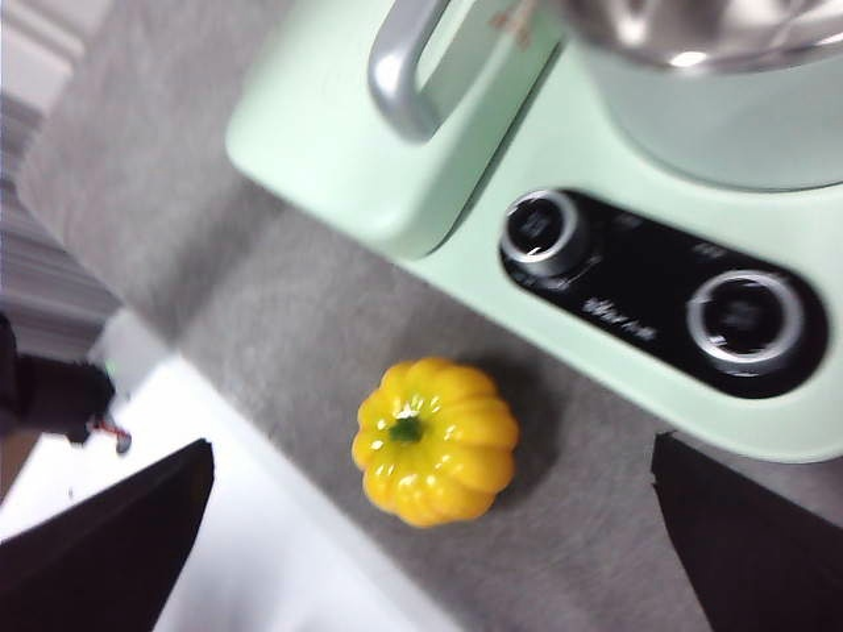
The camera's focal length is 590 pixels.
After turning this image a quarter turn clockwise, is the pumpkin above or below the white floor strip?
Below.
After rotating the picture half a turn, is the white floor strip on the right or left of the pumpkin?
Right.
